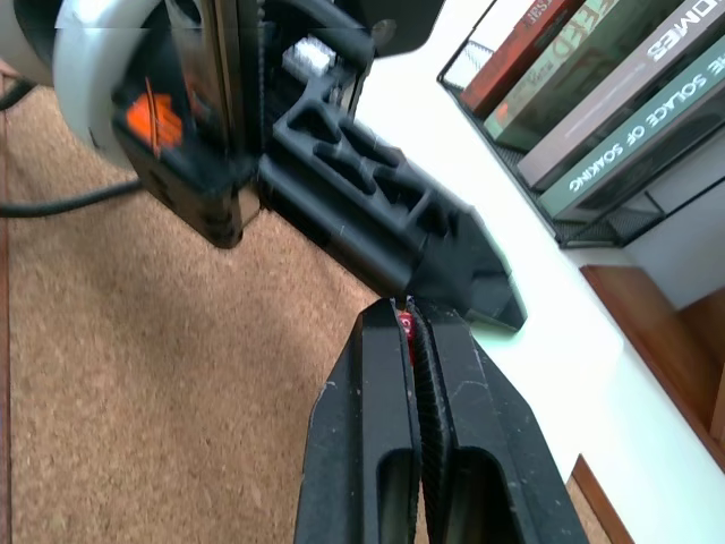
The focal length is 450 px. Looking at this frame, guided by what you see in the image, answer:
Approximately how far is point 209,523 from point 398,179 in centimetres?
12.7

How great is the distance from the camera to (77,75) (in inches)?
3.74

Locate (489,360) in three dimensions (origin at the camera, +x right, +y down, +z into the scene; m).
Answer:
(0.022, 0.015, 0.074)

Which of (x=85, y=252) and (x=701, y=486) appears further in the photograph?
(x=701, y=486)

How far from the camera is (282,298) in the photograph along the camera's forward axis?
8.74 inches

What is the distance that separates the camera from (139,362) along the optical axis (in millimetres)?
166

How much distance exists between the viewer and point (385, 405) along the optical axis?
6.4 centimetres

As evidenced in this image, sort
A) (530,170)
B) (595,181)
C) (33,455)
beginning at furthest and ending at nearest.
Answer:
(530,170) → (595,181) → (33,455)

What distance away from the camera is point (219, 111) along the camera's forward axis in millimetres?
88

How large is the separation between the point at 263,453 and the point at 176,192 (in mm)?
112

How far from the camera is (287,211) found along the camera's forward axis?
0.374 ft

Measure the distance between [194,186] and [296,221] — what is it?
0.096 feet

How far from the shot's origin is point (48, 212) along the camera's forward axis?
7.19 inches

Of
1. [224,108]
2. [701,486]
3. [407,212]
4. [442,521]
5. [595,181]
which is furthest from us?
[595,181]

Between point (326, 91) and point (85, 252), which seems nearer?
point (326, 91)

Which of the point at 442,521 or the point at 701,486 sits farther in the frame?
the point at 701,486

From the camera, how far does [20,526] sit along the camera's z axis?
4.83 inches

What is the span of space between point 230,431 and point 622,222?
61.3cm

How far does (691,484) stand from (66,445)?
1.384ft

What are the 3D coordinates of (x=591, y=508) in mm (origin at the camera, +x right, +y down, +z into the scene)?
(136, 135, 254)

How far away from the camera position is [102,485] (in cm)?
13.7

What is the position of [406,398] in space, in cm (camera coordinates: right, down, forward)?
(0.7, 1.8, 6.6)
